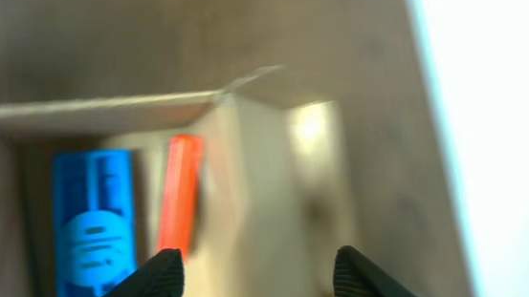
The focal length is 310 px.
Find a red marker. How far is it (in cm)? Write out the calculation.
Pixel: (177, 206)
Edge pixels: (164, 194), (195, 198)
Apparent span = √((195 - 164)² + (198 - 194)²) = 31 px
Physical span ≈ 2.5 cm
Depth = focal length · physical span / apparent span = 310 · 2.5 / 31 = 25.0 cm
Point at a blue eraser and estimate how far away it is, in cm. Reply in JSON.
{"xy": [92, 173], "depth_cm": 23.5}
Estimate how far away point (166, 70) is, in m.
0.287
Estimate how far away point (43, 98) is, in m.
0.245
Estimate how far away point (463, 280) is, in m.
0.422
